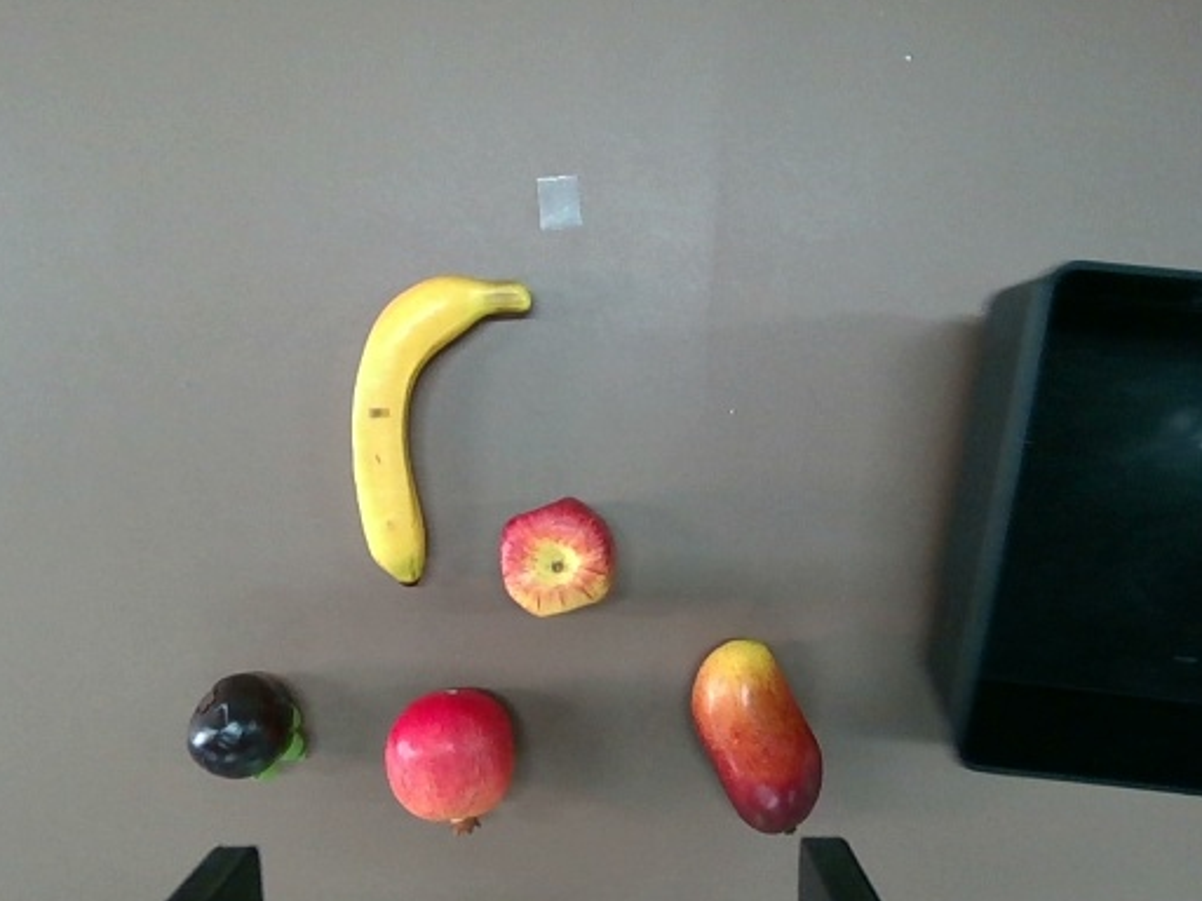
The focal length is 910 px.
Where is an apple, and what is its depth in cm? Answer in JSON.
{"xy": [559, 561], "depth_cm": 50.9}
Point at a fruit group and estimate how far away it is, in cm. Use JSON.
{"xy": [451, 756], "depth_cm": 52.2}
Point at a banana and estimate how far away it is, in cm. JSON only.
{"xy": [393, 425], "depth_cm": 52.6}
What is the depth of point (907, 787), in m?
0.584
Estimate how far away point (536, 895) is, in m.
0.603
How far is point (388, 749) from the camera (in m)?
0.534
